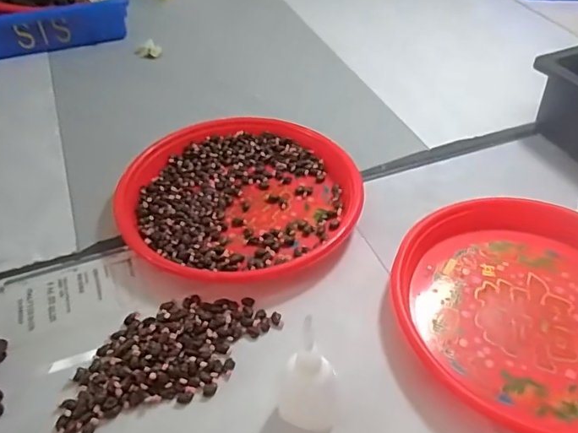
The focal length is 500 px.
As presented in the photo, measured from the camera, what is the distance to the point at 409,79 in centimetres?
71.9

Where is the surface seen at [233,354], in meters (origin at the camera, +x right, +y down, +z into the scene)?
(-0.043, 0.109, 0.395)

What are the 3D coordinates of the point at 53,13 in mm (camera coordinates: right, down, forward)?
(-321, -279, 700)

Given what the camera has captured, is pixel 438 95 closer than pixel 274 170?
No

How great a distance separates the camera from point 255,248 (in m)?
0.471

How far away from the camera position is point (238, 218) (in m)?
0.499

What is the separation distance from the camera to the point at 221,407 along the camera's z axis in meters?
0.368

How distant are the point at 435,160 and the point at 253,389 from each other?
1.122 ft

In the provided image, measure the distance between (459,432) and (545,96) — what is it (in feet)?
1.406

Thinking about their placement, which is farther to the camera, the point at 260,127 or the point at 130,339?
the point at 260,127

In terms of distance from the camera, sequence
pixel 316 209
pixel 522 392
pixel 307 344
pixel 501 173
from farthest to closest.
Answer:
1. pixel 501 173
2. pixel 316 209
3. pixel 522 392
4. pixel 307 344

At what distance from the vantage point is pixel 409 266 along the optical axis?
442mm

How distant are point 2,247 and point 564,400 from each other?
0.505 meters

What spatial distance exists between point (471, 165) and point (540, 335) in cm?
23.3

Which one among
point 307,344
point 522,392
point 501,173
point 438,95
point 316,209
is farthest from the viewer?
point 438,95

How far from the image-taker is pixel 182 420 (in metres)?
0.362

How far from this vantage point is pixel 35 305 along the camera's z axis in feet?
1.409

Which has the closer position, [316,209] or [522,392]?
[522,392]

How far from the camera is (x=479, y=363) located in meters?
0.386

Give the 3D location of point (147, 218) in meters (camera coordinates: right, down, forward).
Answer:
(-0.137, 0.002, 0.489)

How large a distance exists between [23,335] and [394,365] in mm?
297

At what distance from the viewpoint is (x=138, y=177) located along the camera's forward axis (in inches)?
20.31

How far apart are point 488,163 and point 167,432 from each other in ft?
1.457
